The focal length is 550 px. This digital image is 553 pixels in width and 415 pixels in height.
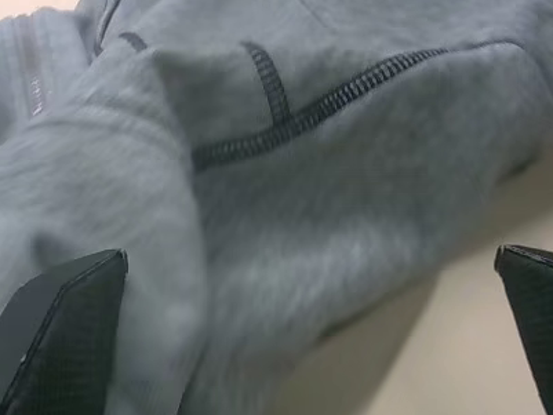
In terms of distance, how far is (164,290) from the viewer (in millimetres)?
104

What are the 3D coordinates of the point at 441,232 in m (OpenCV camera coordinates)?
(0.044, 0.007, 0.146)

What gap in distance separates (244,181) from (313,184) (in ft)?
0.057

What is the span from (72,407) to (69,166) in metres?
0.056

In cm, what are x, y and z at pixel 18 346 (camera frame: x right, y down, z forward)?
(-3.0, 1.6, 6.2)

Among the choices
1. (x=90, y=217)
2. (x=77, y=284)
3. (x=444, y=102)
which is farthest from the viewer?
(x=444, y=102)

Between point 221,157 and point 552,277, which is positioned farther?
point 221,157

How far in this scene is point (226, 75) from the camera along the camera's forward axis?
132 millimetres

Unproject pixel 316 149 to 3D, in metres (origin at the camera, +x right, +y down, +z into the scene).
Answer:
(0.010, -0.014, 0.136)

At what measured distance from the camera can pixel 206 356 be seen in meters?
0.110

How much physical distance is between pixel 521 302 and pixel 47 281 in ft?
0.253

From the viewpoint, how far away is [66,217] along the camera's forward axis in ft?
0.333

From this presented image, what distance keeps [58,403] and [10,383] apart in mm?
11

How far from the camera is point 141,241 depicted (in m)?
0.107

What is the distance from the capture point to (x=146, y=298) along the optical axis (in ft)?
0.324

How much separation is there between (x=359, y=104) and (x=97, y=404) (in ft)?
0.350

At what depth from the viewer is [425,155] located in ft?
0.467

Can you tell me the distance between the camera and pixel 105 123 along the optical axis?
0.385 feet

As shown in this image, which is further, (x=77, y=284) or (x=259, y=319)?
(x=259, y=319)

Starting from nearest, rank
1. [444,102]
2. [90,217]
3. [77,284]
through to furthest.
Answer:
[77,284], [90,217], [444,102]

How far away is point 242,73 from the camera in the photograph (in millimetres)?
132
